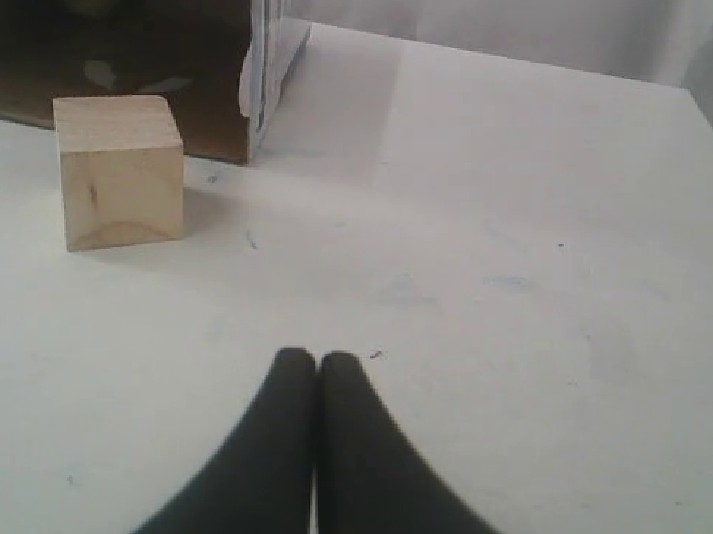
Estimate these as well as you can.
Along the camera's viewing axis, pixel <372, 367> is 34.8 centimeters out.
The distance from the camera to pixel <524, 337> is 38.3 centimeters.
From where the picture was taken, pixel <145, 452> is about 29.2 centimeters away.
